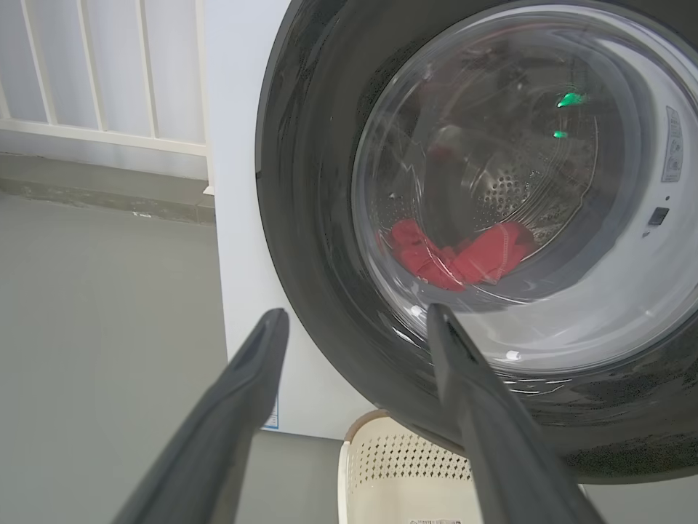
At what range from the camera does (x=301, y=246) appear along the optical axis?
35.9 centimetres

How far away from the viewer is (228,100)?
318mm

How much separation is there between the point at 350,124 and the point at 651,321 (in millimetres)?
407

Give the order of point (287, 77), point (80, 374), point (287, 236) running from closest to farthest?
1. point (287, 77)
2. point (287, 236)
3. point (80, 374)

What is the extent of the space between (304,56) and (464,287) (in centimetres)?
30.9

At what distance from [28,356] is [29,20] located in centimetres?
84.9

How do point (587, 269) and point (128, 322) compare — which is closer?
point (587, 269)

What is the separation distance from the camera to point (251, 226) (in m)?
0.378

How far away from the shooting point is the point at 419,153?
0.371 m

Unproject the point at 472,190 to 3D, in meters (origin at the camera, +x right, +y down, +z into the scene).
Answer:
(0.143, -0.083, 0.404)

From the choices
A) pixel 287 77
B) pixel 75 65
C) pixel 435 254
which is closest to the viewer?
pixel 287 77

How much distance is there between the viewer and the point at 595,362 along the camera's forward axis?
0.424 meters

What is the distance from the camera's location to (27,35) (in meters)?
0.890

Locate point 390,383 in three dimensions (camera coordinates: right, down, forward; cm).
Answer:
(4.6, 13.4, 39.5)

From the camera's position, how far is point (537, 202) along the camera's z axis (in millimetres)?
401

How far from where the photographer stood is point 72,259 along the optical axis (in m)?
0.870

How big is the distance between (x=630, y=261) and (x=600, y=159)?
12.5 centimetres

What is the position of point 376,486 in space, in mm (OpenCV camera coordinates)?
(38, 314, 501)

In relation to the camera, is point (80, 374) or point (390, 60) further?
point (80, 374)

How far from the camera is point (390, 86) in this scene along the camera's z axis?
1.016ft

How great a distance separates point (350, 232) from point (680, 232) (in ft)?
1.162

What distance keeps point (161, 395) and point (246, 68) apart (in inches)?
20.94
